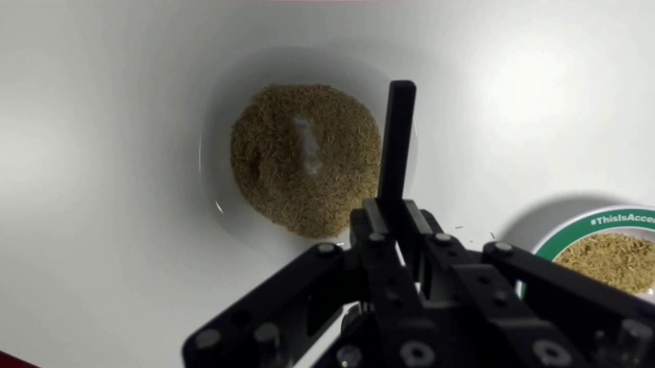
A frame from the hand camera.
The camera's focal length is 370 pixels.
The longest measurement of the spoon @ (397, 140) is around 55 millimetres.
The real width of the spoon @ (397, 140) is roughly 11 millimetres.
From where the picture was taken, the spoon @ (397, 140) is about 160 millimetres away.
